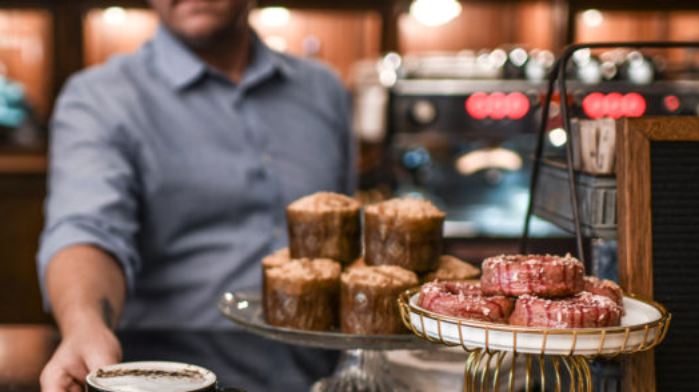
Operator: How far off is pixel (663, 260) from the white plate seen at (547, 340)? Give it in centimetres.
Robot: It's about 22.0 cm.
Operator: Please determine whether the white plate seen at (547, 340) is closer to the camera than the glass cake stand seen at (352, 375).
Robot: Yes.
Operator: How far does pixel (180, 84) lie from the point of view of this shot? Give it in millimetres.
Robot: About 2151 mm from the camera.
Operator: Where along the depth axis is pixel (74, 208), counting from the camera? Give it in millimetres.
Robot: It's about 1883 mm away.
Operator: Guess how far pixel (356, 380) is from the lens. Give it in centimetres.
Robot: About 148.1 cm.
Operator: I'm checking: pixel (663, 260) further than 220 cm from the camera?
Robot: No.
